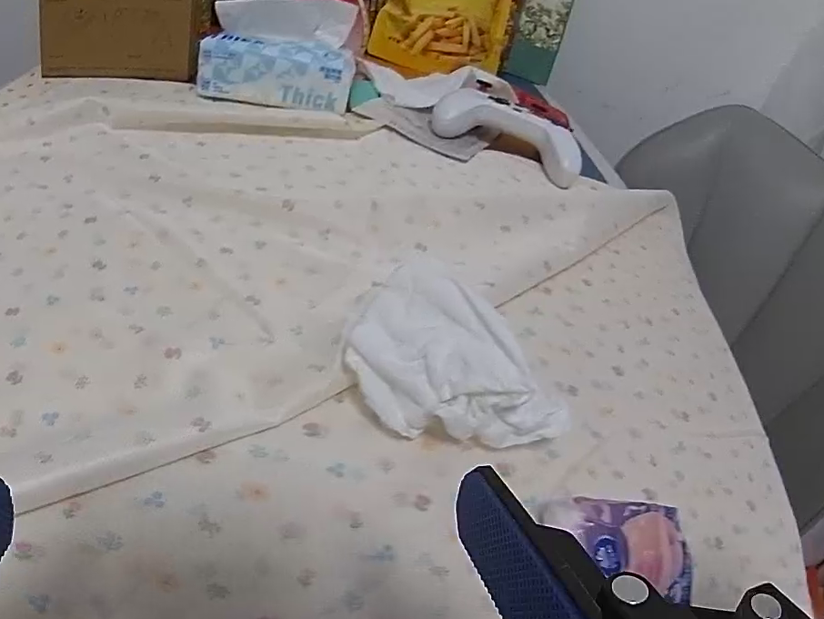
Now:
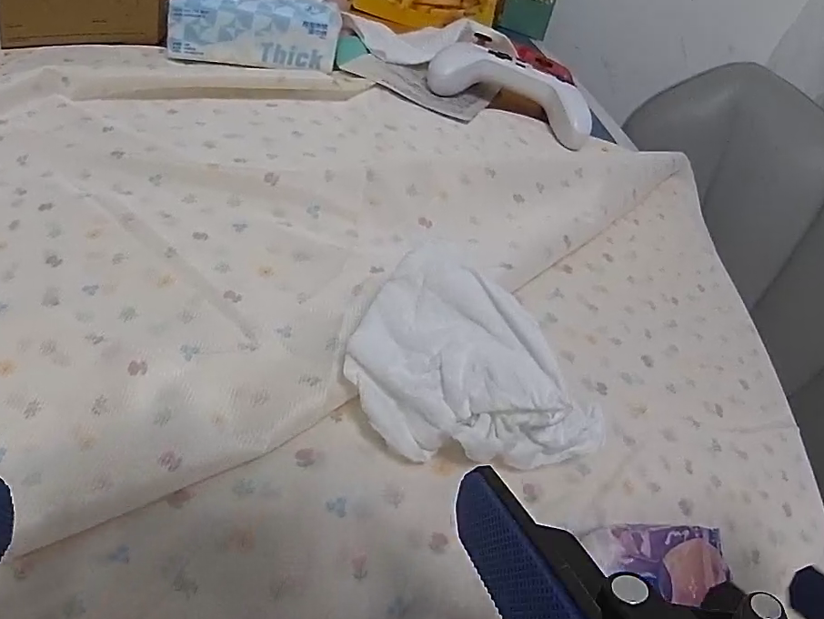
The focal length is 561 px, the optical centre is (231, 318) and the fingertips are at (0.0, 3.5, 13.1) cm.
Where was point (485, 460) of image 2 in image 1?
[463, 437]
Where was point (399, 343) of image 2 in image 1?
[391, 337]
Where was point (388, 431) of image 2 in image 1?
[381, 409]
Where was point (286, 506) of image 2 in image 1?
[294, 467]
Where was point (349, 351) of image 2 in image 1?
[350, 343]
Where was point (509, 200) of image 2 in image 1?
[496, 230]
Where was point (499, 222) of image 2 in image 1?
[486, 248]
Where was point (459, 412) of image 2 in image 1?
[440, 394]
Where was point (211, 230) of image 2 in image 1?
[235, 246]
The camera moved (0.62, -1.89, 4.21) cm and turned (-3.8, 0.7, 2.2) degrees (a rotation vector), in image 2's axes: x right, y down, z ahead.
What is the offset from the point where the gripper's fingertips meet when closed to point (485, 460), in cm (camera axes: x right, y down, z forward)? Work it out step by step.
In image 1: (463, 437)
Lens distortion: significant, but it mostly cancels in the depth
Corrected for the turn = (463, 437) rotated by (3.8, -0.7, -2.2) degrees = (456, 389)
Parallax in y = 389 - 460 = -71 px
Pixels from centre = 389 - 318 = 71 px
Depth = (focal length · move down - pixels from centre · move ahead) / parallax = (561 · (-1.89) - 71 · 4.21) / (-71) = (-1060.29 - 298.91) / (-71) = -1359.2 / (-71) = 19.1 cm
Right of the camera ≈ 9.6 cm
Down from the camera ≈ 5.4 cm
From the fingertips = (right, down, depth) - fingertips = (9.6, 5.4, 19.1) - (0.0, 3.5, 13.1) = (9.6, 1.9, 6.0) cm
If I closed now, would that point be between the fingertips? no
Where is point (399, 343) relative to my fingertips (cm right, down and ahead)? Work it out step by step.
In image 1: (391, 337)
Lens distortion: small
Corrected for the turn = (391, 337) rotated by (3.8, -0.7, -2.2) degrees = (384, 294)
Parallax in y = 294 - 343 = -49 px
Pixels from centre = 294 - 318 = -24 px
Depth = (focal length · move down - pixels from centre · move ahead) / parallax = (561 · (-1.89) - (-24) · 4.21) / (-49) = (-1060.29 - (-101.04)) / (-49) = -959.25 / (-49) = 19.6 cm
Right of the camera ≈ 6.1 cm
Down from the camera ≈ 0.9 cm
From the fingertips = (right, down, depth) - fingertips = (6.1, 0.9, 19.6) - (0.0, 3.5, 13.1) = (6.1, -2.6, 6.5) cm
If I closed now, would that point be between the fingertips? no
